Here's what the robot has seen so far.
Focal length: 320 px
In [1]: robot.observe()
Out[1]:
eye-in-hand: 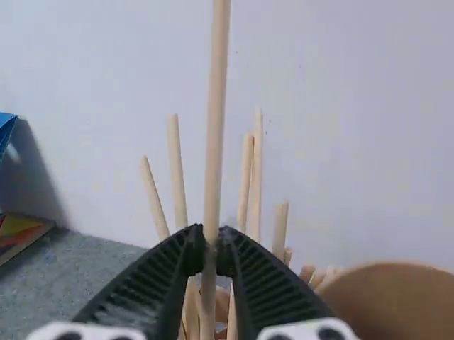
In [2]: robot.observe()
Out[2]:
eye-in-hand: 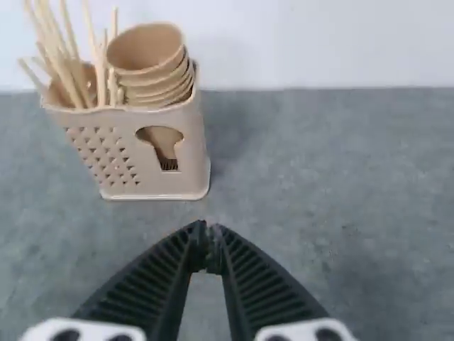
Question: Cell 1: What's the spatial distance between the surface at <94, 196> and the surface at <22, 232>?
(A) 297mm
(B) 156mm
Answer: (B)

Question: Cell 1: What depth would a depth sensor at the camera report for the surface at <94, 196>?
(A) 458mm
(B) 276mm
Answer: (A)

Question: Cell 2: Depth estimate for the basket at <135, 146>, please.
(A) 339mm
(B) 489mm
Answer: (A)

